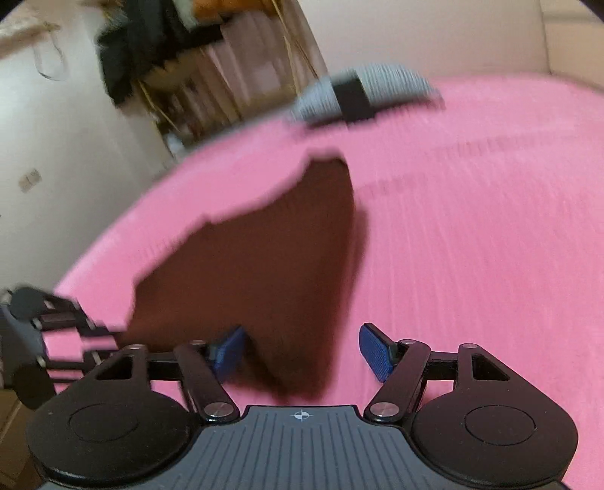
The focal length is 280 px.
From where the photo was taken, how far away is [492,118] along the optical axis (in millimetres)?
453

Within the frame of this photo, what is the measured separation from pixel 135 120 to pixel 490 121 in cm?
194.5

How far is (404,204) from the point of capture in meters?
0.313

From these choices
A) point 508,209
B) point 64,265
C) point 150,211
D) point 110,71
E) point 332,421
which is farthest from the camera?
point 64,265

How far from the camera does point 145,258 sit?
1.609ft

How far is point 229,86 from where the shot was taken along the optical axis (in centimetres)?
166.6

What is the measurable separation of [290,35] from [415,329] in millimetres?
1774

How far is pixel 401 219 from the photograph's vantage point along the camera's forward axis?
291 millimetres

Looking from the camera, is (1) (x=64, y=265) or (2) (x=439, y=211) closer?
(2) (x=439, y=211)

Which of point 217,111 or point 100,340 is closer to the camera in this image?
point 100,340

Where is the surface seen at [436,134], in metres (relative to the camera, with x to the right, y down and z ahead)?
(0.259, -0.248, 0.462)

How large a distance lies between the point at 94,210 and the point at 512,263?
197.4cm

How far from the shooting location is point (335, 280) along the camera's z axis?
214 millimetres

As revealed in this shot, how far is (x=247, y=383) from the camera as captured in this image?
167mm

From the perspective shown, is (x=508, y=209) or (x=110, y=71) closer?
(x=508, y=209)

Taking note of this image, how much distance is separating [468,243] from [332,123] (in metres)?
0.594

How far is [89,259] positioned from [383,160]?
87.8 cm

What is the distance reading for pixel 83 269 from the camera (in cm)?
65.2

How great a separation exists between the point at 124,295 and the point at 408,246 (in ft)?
1.430

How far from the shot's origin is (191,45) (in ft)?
3.814

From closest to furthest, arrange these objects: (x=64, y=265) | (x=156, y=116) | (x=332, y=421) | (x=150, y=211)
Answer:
(x=332, y=421) < (x=150, y=211) < (x=64, y=265) < (x=156, y=116)

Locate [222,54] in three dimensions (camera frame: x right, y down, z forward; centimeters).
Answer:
(-57.4, -145.3, 150.8)

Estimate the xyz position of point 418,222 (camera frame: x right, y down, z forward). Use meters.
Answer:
(0.120, -0.041, 0.276)
